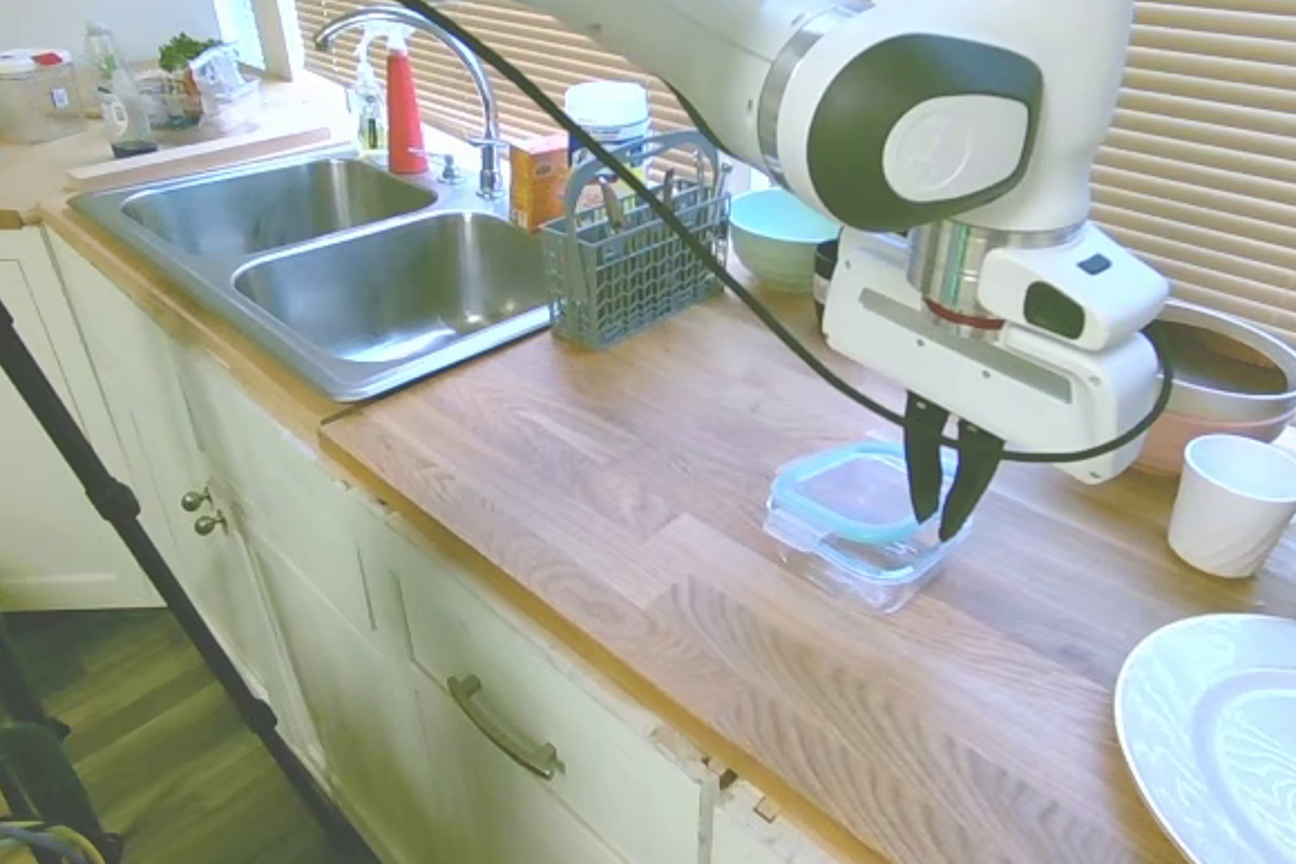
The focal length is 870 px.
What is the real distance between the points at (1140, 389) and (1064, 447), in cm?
5.0
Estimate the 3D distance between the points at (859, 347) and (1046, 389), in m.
0.126
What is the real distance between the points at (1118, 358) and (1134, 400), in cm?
2.3
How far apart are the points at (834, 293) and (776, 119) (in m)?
0.188
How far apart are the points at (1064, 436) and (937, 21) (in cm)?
22.0
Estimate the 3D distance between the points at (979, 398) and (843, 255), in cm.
11.9
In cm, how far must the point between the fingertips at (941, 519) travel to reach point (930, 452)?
5.5
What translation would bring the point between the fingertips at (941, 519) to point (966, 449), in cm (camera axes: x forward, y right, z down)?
-4.9, -0.1, -4.9
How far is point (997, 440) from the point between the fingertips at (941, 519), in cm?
8.0
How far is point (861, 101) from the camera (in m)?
0.344
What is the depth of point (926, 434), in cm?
53.3
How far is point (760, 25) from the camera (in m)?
0.407
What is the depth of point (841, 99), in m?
0.346
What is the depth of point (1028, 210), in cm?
41.1
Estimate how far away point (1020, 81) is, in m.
0.353
